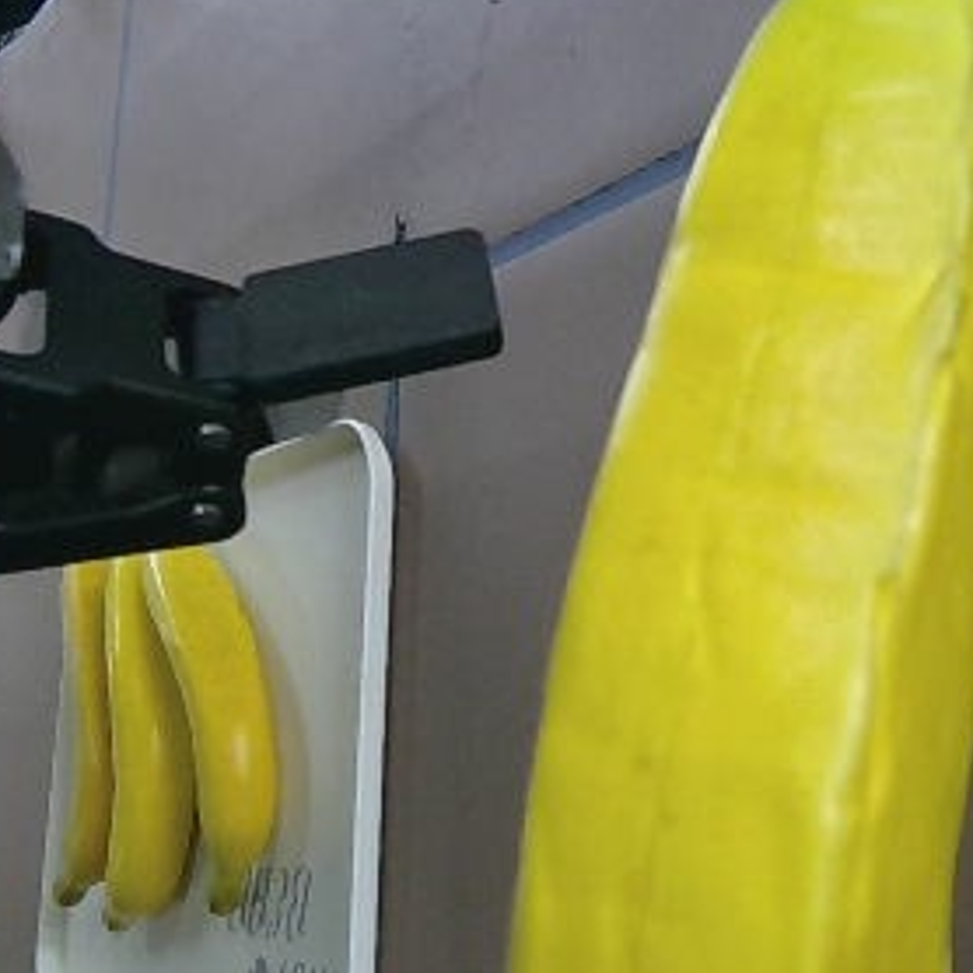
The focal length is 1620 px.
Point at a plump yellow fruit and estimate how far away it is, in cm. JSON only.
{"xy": [757, 736], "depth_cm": 11.2}
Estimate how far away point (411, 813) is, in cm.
60.8
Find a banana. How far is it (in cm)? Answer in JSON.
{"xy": [152, 806], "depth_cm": 75.0}
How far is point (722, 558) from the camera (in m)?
0.118
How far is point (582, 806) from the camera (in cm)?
11.9
